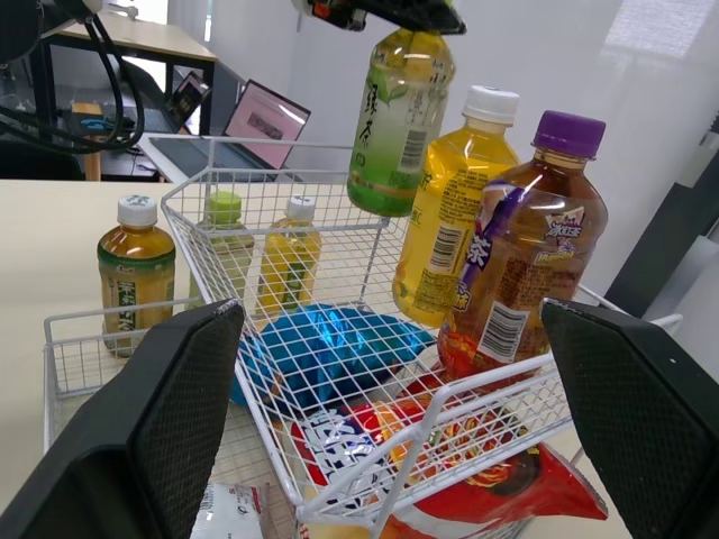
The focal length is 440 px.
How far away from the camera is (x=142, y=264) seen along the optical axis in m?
0.356

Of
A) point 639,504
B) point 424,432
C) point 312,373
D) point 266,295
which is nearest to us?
point 639,504

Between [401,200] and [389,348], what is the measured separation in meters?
0.115

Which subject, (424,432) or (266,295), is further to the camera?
(266,295)

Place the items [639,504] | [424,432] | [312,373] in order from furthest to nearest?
[312,373]
[424,432]
[639,504]

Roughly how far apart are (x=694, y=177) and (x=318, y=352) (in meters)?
0.606

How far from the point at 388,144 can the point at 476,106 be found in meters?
0.075

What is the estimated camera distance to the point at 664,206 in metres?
0.644

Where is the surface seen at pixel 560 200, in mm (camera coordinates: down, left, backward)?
(-32, -92, -203)

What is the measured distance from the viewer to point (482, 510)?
256 mm

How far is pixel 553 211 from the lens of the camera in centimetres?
20.1

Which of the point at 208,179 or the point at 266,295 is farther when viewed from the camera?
the point at 266,295

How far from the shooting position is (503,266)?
22.0 cm

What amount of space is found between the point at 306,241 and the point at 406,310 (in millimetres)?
163

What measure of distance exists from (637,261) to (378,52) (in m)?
0.584

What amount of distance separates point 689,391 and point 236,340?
81 millimetres

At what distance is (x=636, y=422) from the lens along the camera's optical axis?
71mm

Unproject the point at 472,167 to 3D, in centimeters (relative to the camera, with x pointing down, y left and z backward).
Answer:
(-5.9, -6.4, -25.4)

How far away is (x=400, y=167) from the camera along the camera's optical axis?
316mm

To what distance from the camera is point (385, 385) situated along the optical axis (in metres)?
0.322

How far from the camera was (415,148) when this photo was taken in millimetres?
310

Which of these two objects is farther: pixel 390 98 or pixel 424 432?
pixel 390 98

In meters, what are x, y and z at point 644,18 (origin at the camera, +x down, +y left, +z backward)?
(-0.386, -0.432, -0.667)
